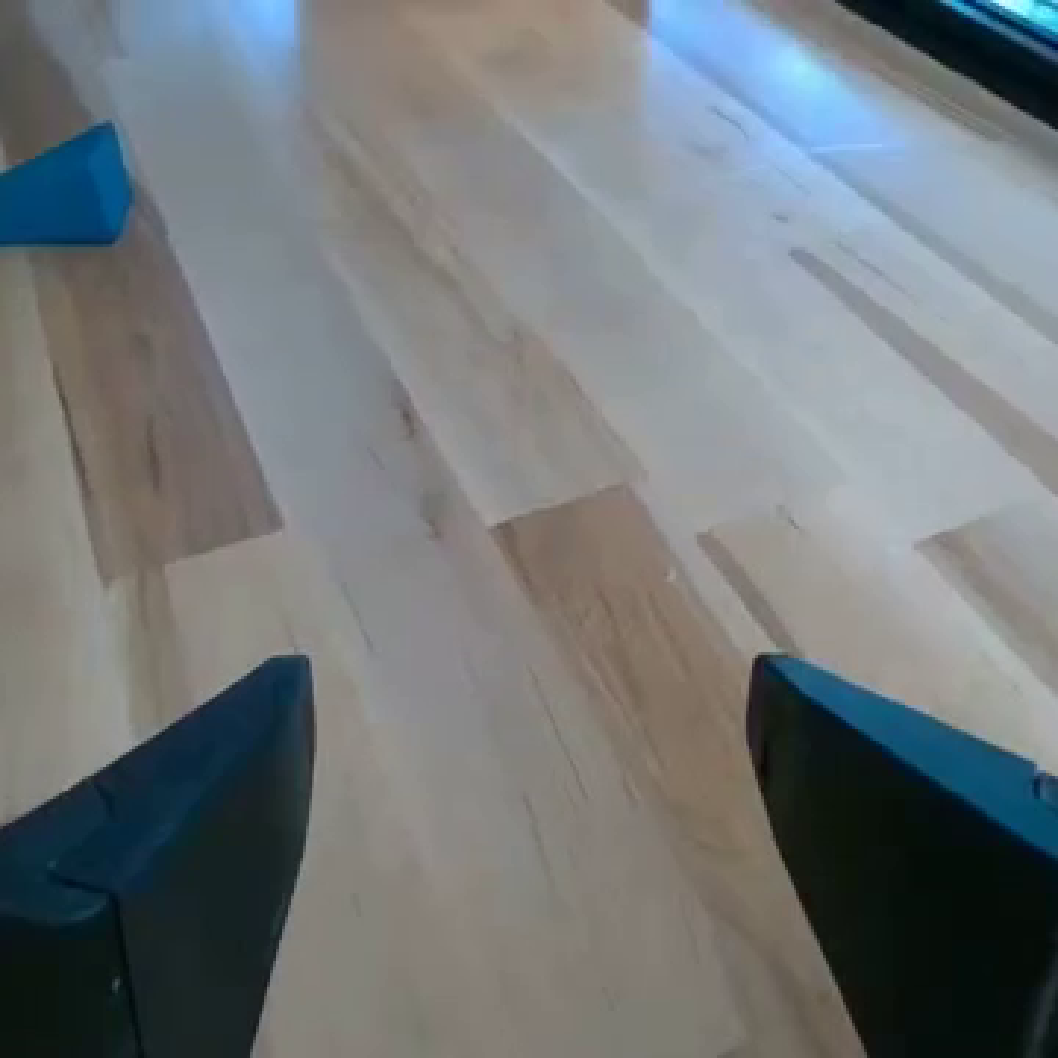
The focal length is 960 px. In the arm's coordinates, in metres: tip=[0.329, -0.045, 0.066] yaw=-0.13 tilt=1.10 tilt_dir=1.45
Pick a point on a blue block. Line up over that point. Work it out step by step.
Blue block: pixel (60, 201)
Going straight down, the gripper lands at: (521, 937)
Error right in the picture ≈ -0.136 m
Error up in the picture ≈ 0.219 m
Picture right, in the arm's axes = (cos(yaw), sin(yaw)) = (cos(-0.13), sin(-0.13)) = (0.992, -0.130)
Picture up, in the arm's axes = (-sin(yaw), cos(yaw)) = (0.130, 0.992)
Move = error right × picture right + error up × picture up = -0.136 × (0.992, -0.130) + 0.219 × (0.130, 0.992) = (-0.106, 0.235) m
Goal = tip + move = (0.329, -0.045) + (-0.106, 0.235) = (0.223, 0.190) m
Length of the move = √((-0.106)² + 0.235²) = 0.258 m
Already lined up (within 0.02 m)? 0.258 ≥ 0.02, so no
